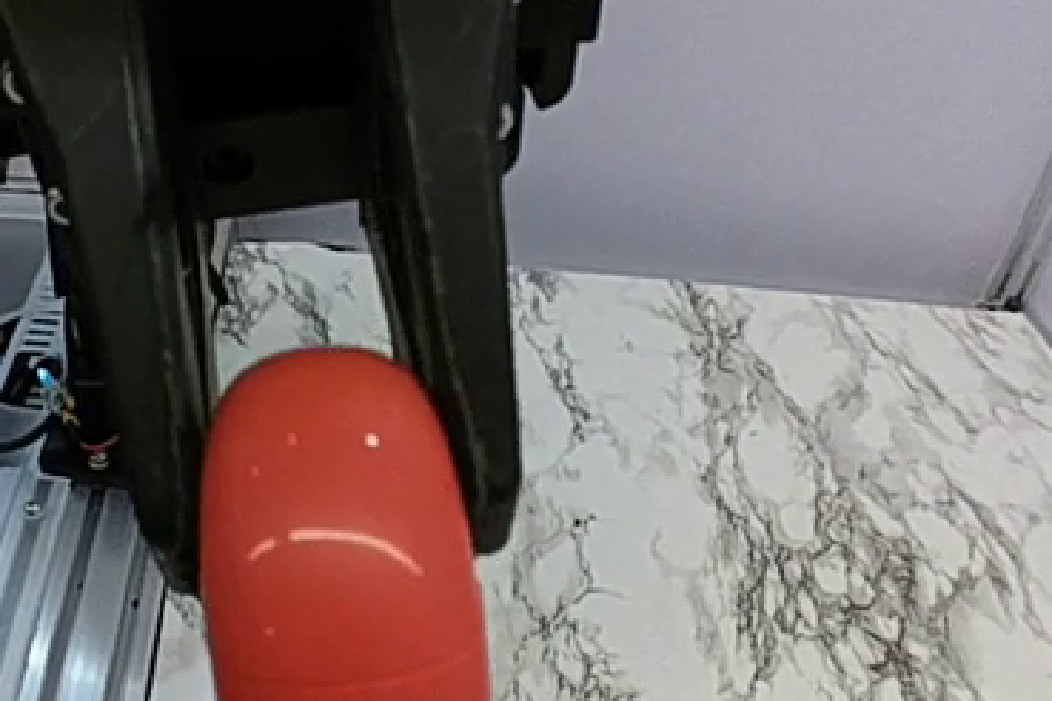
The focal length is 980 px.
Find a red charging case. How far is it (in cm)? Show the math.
Position in the image: (337, 551)
Opposite edges: (212, 648), (480, 607)
Apparent size = sqrt((480 - 212)^2 + (648 - 607)^2) = 271 px
Physical size ≈ 1.9 cm
Distance = focal length * physical size / apparent size = 980 * 1.9 / 271 = 6.9 cm
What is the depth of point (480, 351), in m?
0.08
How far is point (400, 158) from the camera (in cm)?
8.7
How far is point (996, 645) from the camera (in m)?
0.47
